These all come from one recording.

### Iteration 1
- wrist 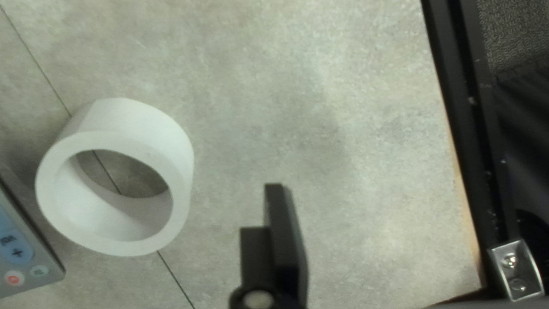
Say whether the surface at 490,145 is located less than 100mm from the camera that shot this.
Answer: No
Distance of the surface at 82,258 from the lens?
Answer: About 280mm

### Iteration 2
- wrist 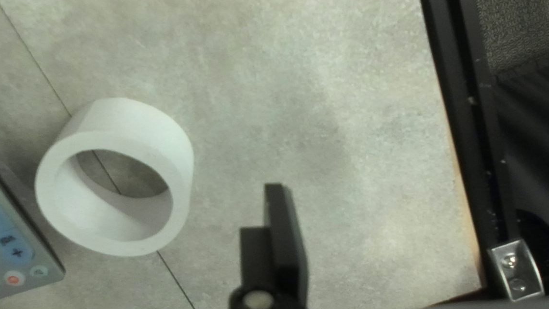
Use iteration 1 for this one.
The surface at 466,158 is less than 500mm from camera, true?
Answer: Yes
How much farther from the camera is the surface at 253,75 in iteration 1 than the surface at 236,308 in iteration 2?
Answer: 138mm
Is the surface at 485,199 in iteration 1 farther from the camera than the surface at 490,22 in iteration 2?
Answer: No
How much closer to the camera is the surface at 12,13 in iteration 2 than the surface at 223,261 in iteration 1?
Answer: 65mm
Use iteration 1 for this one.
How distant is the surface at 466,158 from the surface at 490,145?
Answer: About 13mm
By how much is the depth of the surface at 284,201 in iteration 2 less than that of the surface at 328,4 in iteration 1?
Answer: 96mm
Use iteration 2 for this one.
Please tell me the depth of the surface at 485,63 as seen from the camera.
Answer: About 254mm
